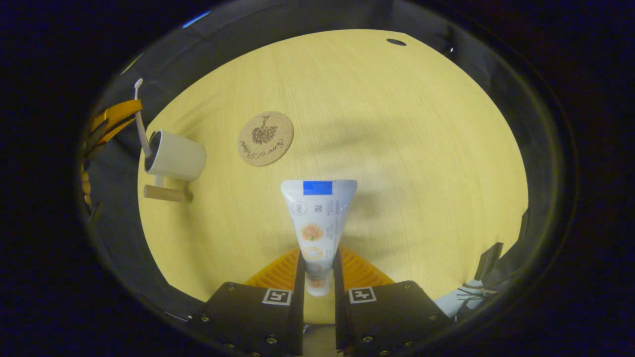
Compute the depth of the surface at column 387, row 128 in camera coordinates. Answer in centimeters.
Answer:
17.5 centimeters
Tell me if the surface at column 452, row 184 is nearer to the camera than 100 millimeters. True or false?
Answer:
false
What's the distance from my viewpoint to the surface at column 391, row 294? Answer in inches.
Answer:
2.5 inches
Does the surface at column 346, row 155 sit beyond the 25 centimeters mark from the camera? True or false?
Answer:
false
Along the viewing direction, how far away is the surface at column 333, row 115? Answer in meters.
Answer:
0.191 meters
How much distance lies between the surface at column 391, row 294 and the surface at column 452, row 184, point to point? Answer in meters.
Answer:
0.176 meters
